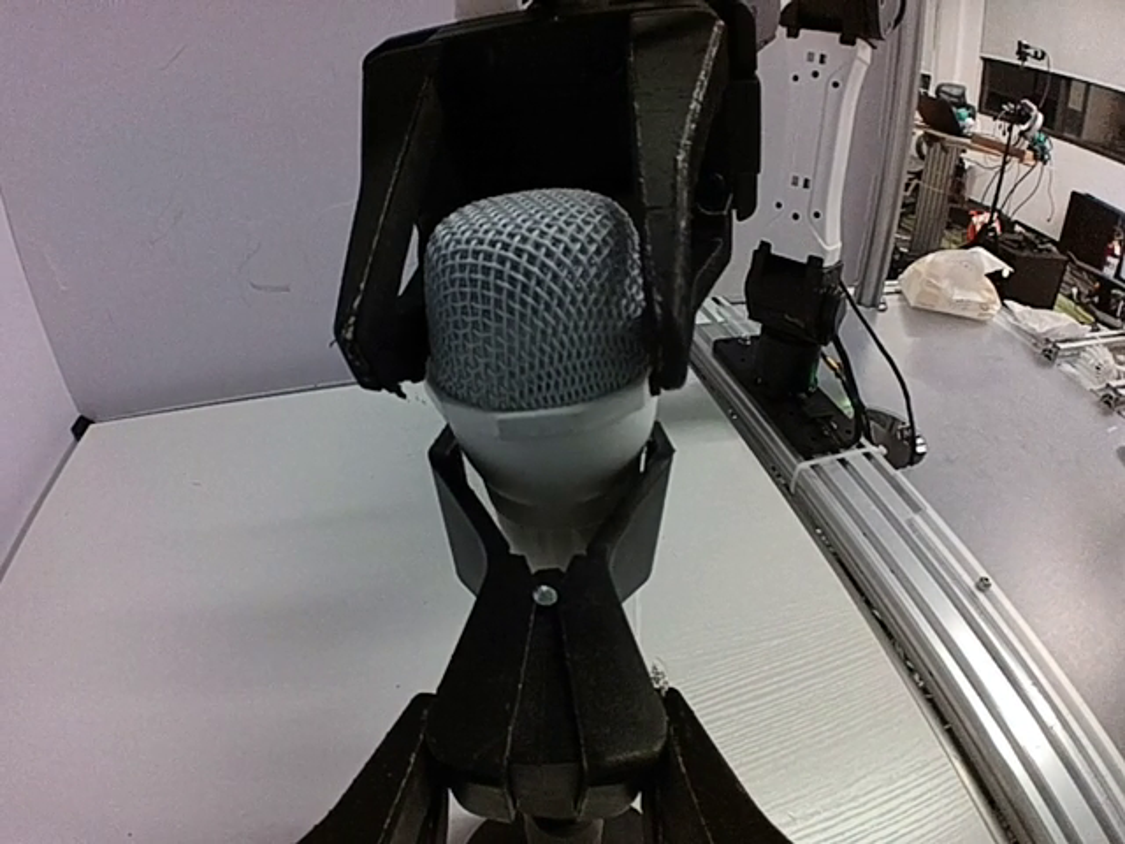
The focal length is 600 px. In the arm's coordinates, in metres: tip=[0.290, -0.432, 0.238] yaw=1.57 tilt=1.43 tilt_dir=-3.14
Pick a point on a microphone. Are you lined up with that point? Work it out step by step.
Microphone: at (537, 378)
Going straight down, the gripper lands at: (544, 721)
Offset right in the picture ≈ 0.002 m
Offset up in the picture ≈ 0.036 m
Picture right, in the arm's axes = (cos(yaw), sin(yaw)) = (cos(1.57), sin(1.57)) = (0.001, 1.000)
Picture up, in the arm's axes = (-sin(yaw), cos(yaw)) = (-1.000, 0.001)
Move = offset right · picture right + offset up · picture up = 0.002 · (0.001, 1.000) + 0.036 · (-1.000, 0.001) = (-0.036, 0.002) m
Target = tip + move = (0.290, -0.432) + (-0.036, 0.002) = (0.254, -0.430) m
Length of the move = √((-0.036)² + 0.002²) = 0.036 m
Lined up (within 0.02 m)? 0.036 ≥ 0.02, so no
